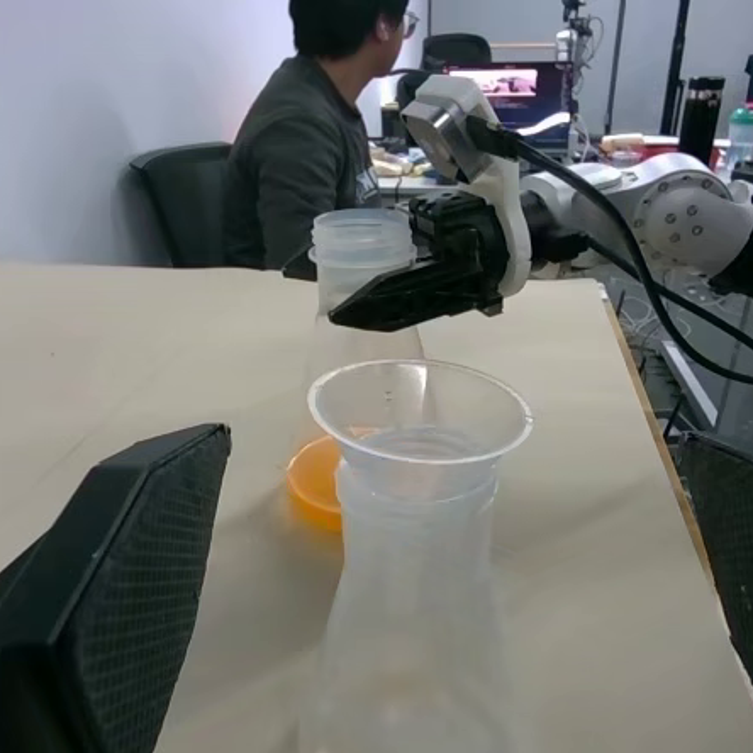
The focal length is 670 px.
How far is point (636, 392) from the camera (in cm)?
44.2
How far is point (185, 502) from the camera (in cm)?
8.2
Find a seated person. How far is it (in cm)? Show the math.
Position in the image: (317, 134)
Edges: (244, 120), (367, 142)
Span in the image = √((367 − 244)² + (142 − 120)²) = 125 px
Actual span ≈ 17.6 cm
Depth = focal length × actual span / span in the image = 670 × 17.6 / 125 = 94.3 cm
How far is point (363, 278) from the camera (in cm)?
31.4
